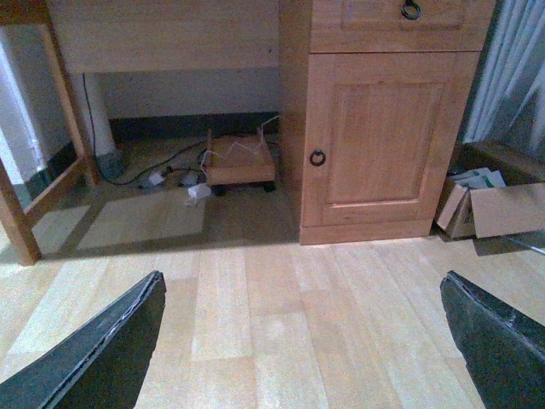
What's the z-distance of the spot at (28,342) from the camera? roughly 71.8 cm
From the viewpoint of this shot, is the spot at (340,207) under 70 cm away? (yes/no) no
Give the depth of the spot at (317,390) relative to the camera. roughly 62.6 cm
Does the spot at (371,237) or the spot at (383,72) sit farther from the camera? the spot at (371,237)
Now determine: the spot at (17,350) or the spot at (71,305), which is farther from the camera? the spot at (71,305)
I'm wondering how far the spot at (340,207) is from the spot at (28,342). roughly 79.5 cm
